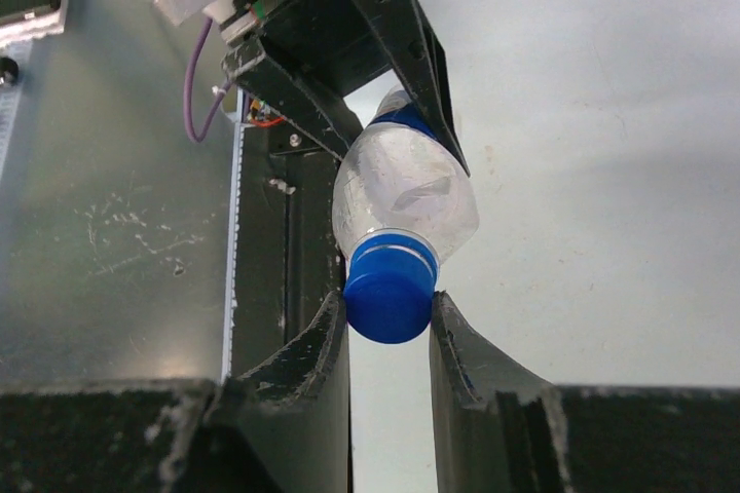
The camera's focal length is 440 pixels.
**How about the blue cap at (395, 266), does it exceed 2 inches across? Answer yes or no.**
No

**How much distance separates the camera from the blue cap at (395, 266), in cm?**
13.6 centimetres

